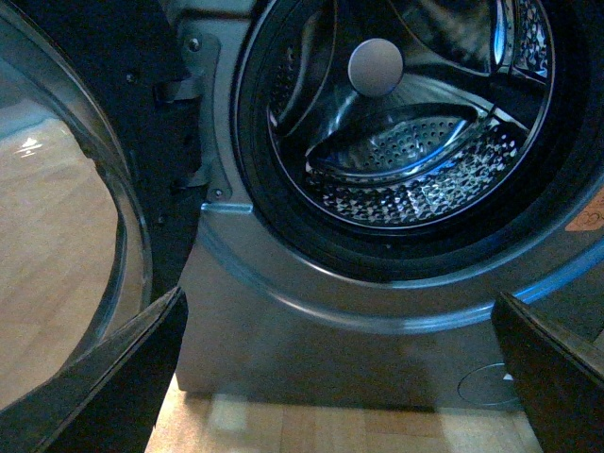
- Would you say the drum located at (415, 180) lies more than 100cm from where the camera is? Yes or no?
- no
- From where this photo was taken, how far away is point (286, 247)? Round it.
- Maybe 44cm.
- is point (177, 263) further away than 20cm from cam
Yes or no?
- yes
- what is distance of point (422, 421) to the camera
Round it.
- Somewhere near 59cm.
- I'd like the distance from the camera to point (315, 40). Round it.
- It's about 68cm away.
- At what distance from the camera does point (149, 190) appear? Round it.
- It's 30cm away.
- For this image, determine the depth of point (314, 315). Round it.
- Maybe 48cm.
